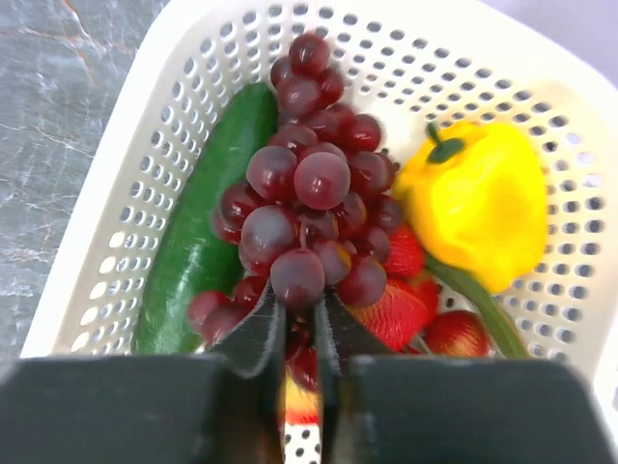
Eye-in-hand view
closer to camera (the point at (454, 122) vs the point at (316, 90)):
The point at (316, 90).
camera depth of the point at (496, 180):
0.176 m.
the point at (144, 73) depth (from camera):
0.143 m.
closer to viewer the point at (66, 26) vs the point at (137, 239):
The point at (137, 239).
